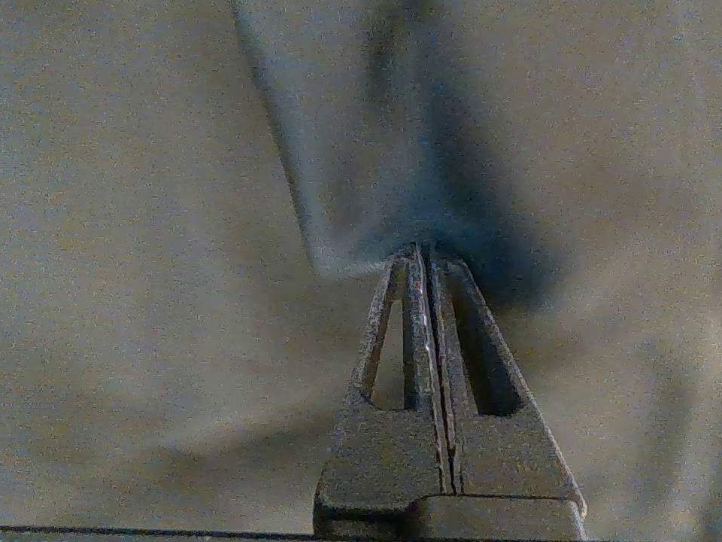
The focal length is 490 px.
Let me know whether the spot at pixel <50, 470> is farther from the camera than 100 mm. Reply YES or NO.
YES.

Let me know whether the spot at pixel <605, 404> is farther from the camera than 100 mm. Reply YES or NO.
YES.

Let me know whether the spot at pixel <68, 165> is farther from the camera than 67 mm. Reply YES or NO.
YES.

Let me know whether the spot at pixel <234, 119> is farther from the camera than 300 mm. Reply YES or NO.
NO.

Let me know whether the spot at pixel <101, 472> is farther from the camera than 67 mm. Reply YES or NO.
YES.

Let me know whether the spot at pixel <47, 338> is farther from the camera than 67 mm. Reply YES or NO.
YES.

